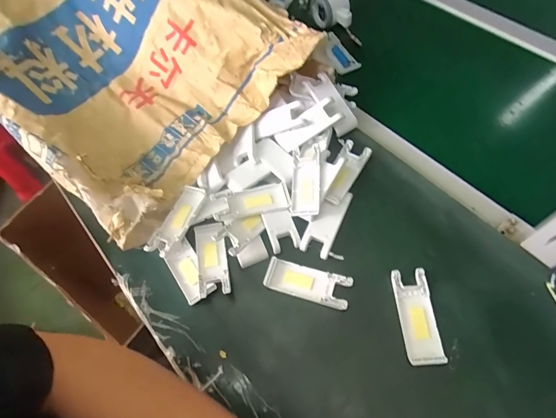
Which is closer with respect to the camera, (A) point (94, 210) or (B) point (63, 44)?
(A) point (94, 210)

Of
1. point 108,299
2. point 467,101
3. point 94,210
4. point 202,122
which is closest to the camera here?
point 94,210

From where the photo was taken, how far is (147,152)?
21.43 inches

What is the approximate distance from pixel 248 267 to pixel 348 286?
0.427 feet

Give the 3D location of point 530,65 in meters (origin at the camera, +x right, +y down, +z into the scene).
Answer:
(0.545, -0.309, 0.759)

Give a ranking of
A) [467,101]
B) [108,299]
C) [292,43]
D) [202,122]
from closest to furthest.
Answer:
[292,43] < [202,122] < [467,101] < [108,299]

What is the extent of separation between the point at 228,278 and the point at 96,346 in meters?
0.16

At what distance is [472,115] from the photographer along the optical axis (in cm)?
85.2

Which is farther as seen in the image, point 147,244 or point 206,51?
point 206,51

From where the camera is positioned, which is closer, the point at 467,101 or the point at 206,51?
the point at 206,51

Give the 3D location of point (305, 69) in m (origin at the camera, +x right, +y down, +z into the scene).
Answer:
(0.044, -0.225, 0.567)

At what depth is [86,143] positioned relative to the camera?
513 mm

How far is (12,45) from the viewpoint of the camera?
552 millimetres

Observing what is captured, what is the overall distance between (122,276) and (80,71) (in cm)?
35.4

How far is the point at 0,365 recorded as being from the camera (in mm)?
262

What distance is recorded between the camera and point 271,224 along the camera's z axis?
1.554 ft

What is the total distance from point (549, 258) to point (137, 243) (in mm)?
509

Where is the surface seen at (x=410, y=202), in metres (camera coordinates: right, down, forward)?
(0.185, -0.010, 0.493)

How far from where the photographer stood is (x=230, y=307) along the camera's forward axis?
447 mm

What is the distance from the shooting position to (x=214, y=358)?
0.41 m

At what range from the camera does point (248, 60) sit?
52.8cm

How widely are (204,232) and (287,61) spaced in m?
0.27

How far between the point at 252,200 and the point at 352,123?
19.8cm
